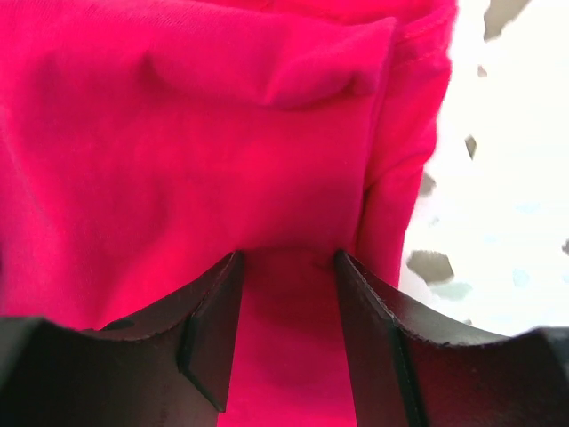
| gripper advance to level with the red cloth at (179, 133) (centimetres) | 2.6 |
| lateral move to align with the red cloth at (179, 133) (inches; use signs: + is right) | -1.6 |
